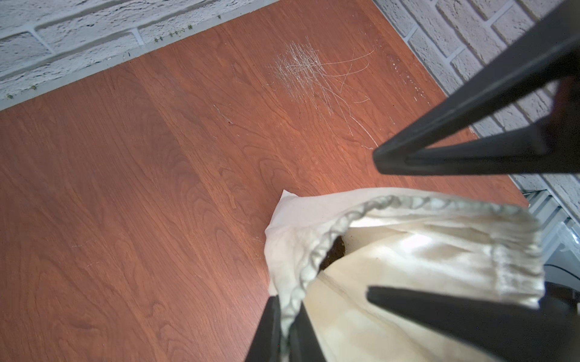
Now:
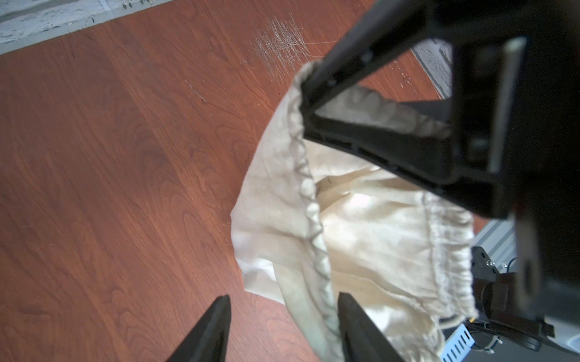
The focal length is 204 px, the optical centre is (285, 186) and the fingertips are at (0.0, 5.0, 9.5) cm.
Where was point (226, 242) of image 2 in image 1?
[256, 256]
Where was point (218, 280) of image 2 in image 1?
[250, 293]
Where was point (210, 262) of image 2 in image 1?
[241, 275]
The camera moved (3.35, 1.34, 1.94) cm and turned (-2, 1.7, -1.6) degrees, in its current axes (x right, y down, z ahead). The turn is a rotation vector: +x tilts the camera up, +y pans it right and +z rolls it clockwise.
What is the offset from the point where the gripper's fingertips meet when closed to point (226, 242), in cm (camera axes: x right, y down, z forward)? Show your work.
Match in image 1: (256, 256)
Lens distortion: small
Without the rotation = (256, 256) rotated by (2, -1.7, 1.6) degrees = (248, 248)
Shift in x = 248 - 226 = 22 px
Pixels from centre = 248 - 285 = -37 px
Depth = (focal length × move right - pixels from centre × move ahead) / shift = (204 × 3.35 - (-37) × 1.94) / 22 = (683.4 - (-71.78)) / 22 = 755.18 / 22 = 34.3 cm
Right of the camera ≈ -9.9 cm
Down from the camera ≈ 8.8 cm
Offset = (right, down, depth) - fingertips = (-9.9, 8.8, 34.3) - (0.0, 5.0, 9.5) = (-9.9, 3.8, 24.8) cm
Between the fingers? no
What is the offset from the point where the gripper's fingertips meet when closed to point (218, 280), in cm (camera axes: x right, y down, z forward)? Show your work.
Match in image 1: (250, 293)
Lens distortion: small
Without the rotation = (250, 293) rotated by (2, -1.7, 1.6) degrees = (242, 284)
Shift in x = 242 - 218 = 24 px
Pixels from centre = 242 - 285 = -43 px
Depth = (focal length × move right - pixels from centre × move ahead) / shift = (204 × 3.35 - (-43) × 1.94) / 24 = (683.4 - (-83.42)) / 24 = 766.82 / 24 = 32.0 cm
Right of the camera ≈ -10.4 cm
Down from the camera ≈ 13.7 cm
Offset = (right, down, depth) - fingertips = (-10.4, 13.7, 32.0) - (0.0, 5.0, 9.5) = (-10.4, 8.7, 22.5) cm
Between the fingers? no
